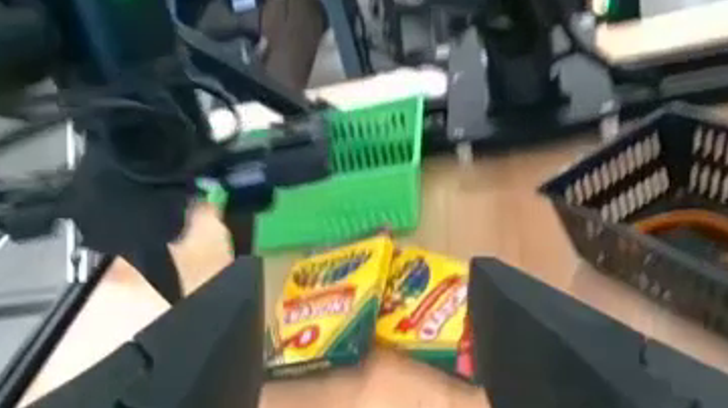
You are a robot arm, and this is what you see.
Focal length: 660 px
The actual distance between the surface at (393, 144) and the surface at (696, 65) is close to 0.24 m.
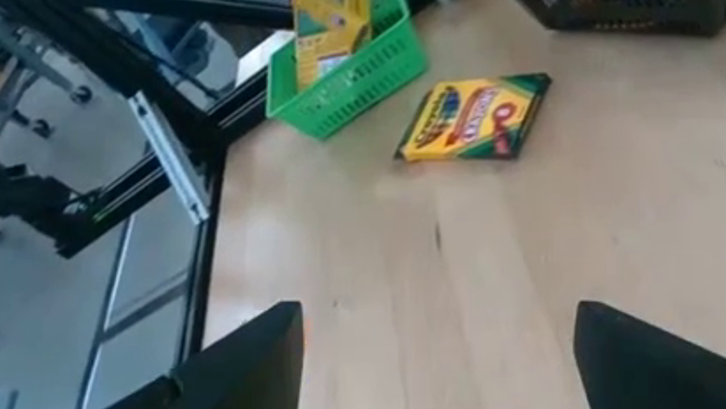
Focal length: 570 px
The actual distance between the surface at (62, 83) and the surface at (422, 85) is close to 4.60 m.
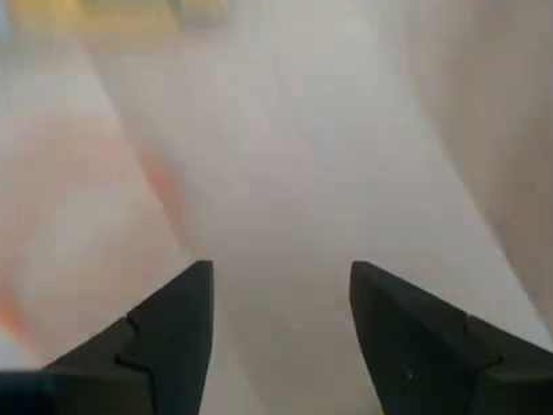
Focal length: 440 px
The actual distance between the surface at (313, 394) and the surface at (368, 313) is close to 0.05 m.
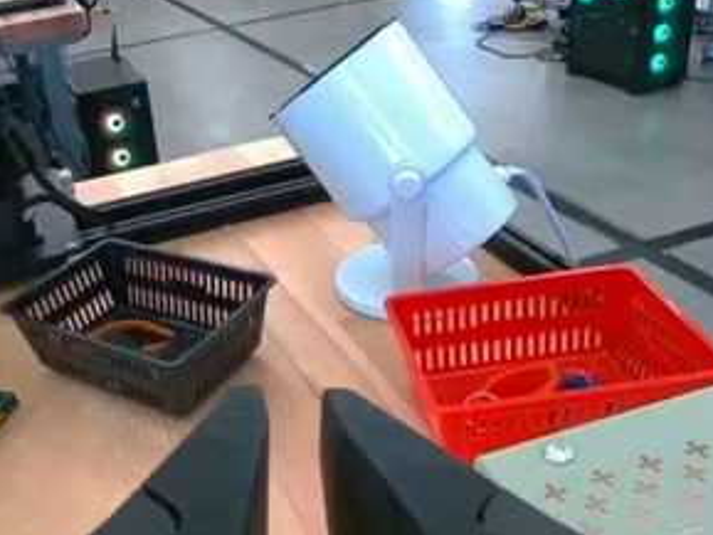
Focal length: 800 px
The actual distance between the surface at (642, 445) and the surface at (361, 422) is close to 0.18 m.
